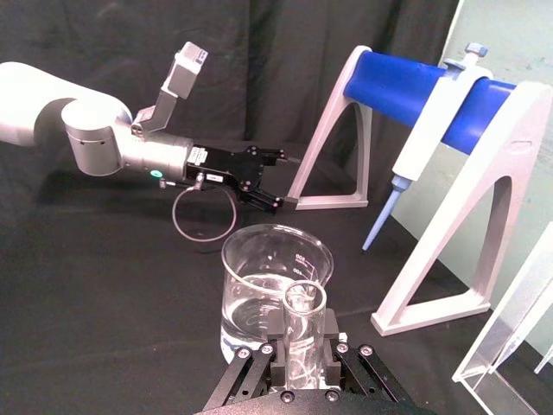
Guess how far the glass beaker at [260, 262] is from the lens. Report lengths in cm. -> 33.9
